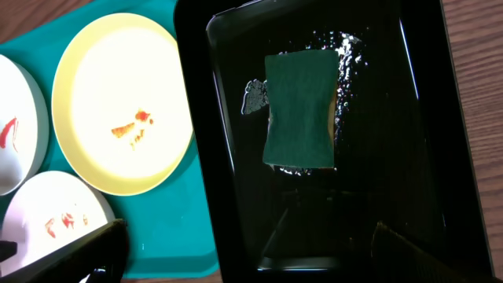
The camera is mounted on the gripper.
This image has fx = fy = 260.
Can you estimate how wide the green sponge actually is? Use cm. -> 5.0
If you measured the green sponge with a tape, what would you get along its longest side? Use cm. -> 9.2
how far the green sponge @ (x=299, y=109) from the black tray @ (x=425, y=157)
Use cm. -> 10.5
